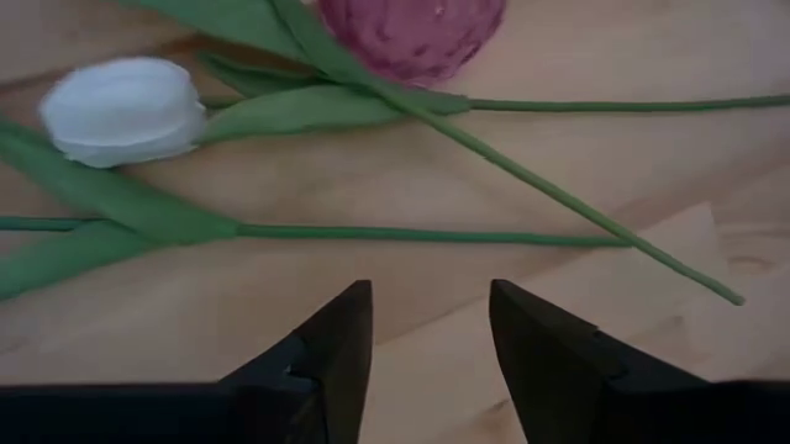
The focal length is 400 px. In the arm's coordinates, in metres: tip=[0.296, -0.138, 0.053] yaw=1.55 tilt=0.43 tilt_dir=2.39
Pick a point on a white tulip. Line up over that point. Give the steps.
White tulip: pixel (124, 111)
Spot straight below the gripper: (379, 265)
Offset right in the picture ≈ -0.086 m
Offset up in the picture ≈ 0.054 m
Picture right, in the arm's axes = (cos(yaw), sin(yaw)) = (cos(1.55), sin(1.55)) = (0.021, 1.000)
Picture up, in the arm's axes = (-sin(yaw), cos(yaw)) = (-1.000, 0.021)
Move = offset right * picture right + offset up * picture up = -0.086 * (0.021, 1.000) + 0.054 * (-1.000, 0.021) = (-0.056, -0.085) m
New position = tip + move = (0.296, -0.138) + (-0.056, -0.085) = (0.240, -0.223) m
Length of the move = sqrt((-0.056)^2 + (-0.085)^2) = 0.102 m
Lined up before moving (within 0.02 m)? 0.102 >= 0.02, so no
